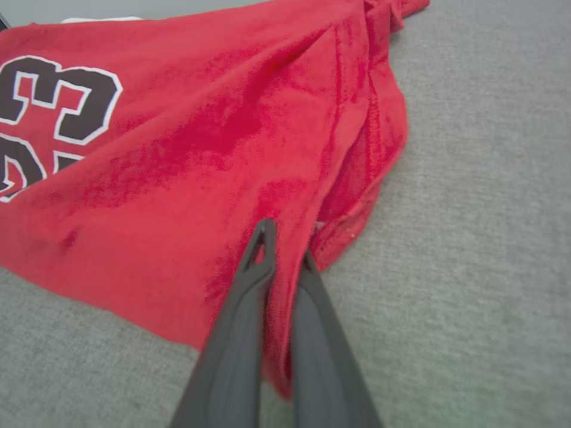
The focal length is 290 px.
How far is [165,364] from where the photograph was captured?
96 mm

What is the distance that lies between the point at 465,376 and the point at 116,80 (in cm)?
18.8

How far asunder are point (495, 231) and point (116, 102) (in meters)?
0.172

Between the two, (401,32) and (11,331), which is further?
(401,32)

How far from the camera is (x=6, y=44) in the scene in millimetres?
152

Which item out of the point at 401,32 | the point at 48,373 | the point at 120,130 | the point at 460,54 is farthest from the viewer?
the point at 401,32

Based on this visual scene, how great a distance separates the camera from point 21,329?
0.367 feet

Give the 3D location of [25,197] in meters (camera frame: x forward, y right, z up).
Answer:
(0.125, -0.117, 0.008)

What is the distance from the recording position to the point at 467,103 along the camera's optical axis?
135 millimetres

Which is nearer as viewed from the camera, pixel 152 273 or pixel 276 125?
pixel 152 273

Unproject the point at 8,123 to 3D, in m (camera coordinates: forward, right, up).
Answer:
(0.147, -0.149, 0.049)

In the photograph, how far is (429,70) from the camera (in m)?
0.154

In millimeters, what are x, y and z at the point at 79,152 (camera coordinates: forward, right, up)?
(137, -100, 30)

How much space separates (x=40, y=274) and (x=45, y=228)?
0.78 inches

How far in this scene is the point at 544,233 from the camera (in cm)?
9.7

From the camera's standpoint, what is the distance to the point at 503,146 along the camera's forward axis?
11.9cm

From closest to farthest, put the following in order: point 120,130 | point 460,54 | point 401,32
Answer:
point 120,130
point 460,54
point 401,32

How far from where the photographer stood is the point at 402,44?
173 mm

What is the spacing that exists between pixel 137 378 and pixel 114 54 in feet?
0.540

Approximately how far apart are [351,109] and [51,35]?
175mm

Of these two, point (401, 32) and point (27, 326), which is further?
point (401, 32)

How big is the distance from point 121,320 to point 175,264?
0.097 ft

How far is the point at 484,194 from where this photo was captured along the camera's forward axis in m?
0.108
